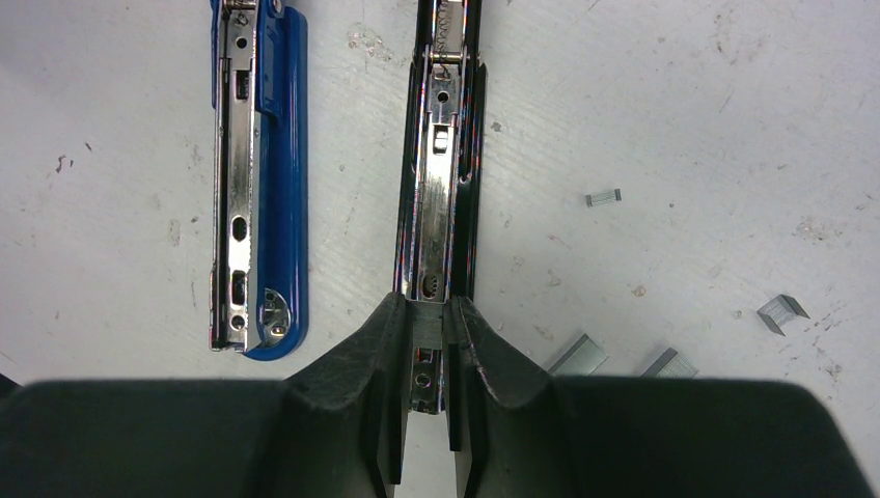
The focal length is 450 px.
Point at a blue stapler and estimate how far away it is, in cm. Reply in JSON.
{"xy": [257, 28], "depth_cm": 16.8}
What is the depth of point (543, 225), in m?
0.195
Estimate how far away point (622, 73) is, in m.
0.187
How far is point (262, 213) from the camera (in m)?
0.180
